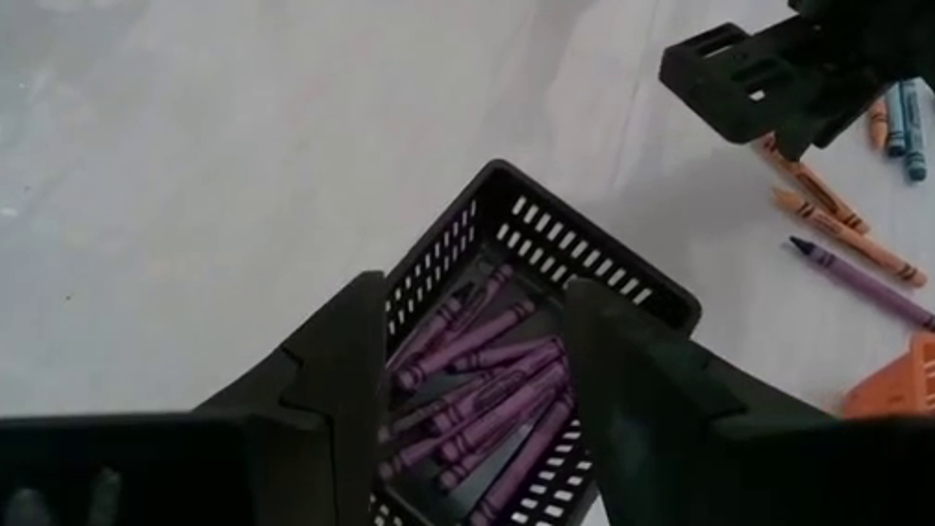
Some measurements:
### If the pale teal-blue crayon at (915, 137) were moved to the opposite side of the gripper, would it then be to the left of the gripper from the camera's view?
yes

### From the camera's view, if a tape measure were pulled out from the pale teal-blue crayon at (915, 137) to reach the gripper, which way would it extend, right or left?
left

